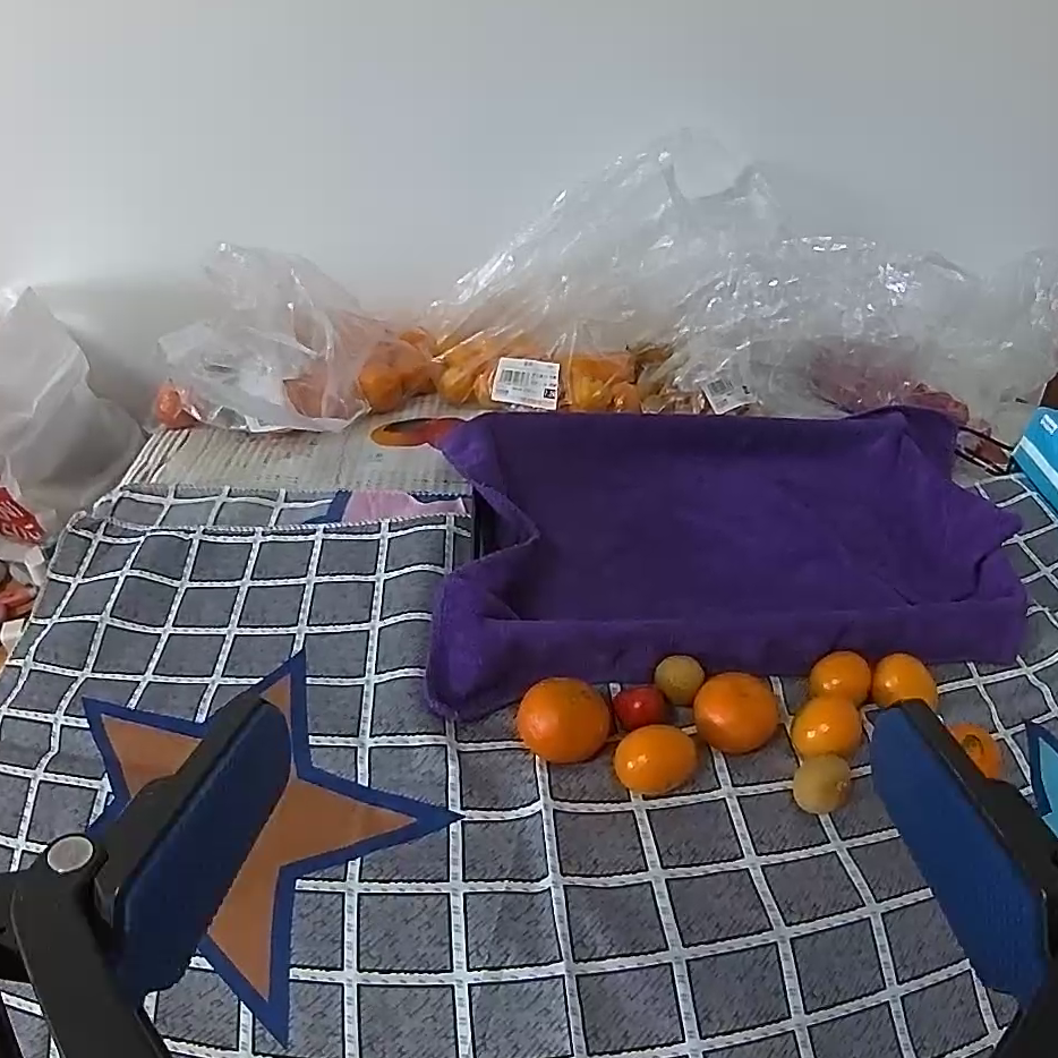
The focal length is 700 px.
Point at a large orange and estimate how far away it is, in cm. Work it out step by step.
Location: (566, 722)
Opposite edges: (515, 721), (609, 721)
Size in pixels = 609 - 515 = 94 px
Actual size: about 4.1 cm
Depth = focal length * actual size / size in pixels = 700 * 4.1 / 94 = 30.5 cm
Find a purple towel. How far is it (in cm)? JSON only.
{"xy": [736, 543], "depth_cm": 43.1}
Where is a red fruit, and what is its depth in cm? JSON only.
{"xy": [636, 707], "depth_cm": 31.2}
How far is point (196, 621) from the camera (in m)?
0.350
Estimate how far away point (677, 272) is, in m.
0.548
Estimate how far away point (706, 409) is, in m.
0.537
